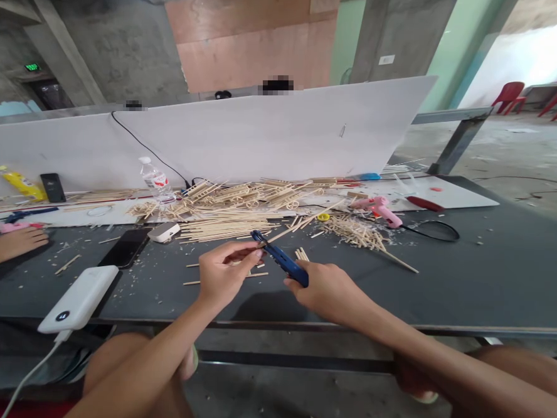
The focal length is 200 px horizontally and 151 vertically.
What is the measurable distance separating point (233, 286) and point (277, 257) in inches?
3.17

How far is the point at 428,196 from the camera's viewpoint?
2.353ft

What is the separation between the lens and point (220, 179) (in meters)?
0.80

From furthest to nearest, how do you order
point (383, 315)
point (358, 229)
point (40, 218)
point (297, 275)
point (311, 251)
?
point (40, 218) → point (358, 229) → point (311, 251) → point (297, 275) → point (383, 315)

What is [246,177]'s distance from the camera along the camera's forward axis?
32.18 inches

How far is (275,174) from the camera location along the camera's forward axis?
82.2cm

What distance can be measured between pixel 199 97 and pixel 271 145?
12.366ft

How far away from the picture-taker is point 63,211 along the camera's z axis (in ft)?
2.16

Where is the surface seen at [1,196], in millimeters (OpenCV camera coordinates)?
(-1531, -89, 831)

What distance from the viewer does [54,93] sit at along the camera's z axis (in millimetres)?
4959

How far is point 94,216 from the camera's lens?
61.7cm

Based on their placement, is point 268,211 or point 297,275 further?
point 268,211

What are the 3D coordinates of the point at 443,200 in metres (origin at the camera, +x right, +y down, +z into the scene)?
(0.466, -0.035, 0.687)

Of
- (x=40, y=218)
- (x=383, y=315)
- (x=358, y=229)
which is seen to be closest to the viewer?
(x=383, y=315)

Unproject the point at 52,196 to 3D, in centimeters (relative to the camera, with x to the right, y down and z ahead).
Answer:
(-107.4, -7.6, 76.0)

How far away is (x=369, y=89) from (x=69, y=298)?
94.2 cm

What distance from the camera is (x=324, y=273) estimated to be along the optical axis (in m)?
0.28

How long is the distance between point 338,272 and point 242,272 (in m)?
0.13

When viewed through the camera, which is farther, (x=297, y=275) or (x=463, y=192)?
(x=463, y=192)

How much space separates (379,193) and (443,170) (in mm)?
333

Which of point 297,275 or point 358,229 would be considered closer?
point 297,275

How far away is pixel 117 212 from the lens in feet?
2.08

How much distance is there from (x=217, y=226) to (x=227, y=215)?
65mm
